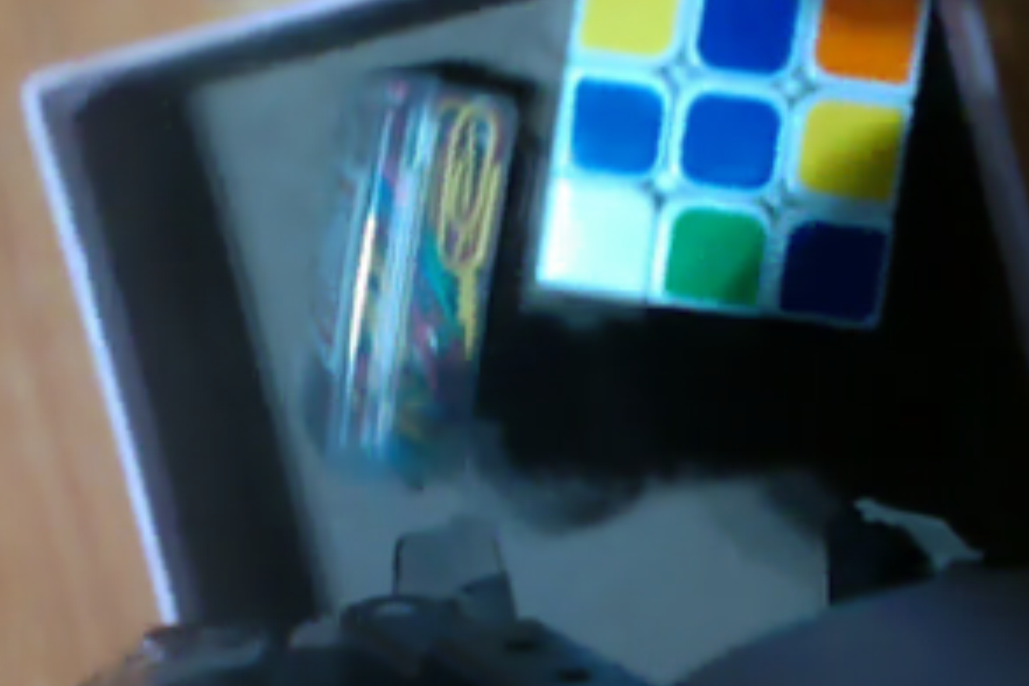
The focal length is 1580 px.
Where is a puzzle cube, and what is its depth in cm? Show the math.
Position in the image: (743, 64)
Edge pixels: (562, 115), (902, 163)
Apparent span = √((902 - 562)² + (163 - 115)²) = 343 px
True span ≈ 5.4 cm
Depth = focal length · true span / apparent span = 1580 · 5.4 / 343 = 24.9 cm
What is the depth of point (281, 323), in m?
0.319
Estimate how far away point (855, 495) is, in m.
0.307
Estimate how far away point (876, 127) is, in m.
0.249
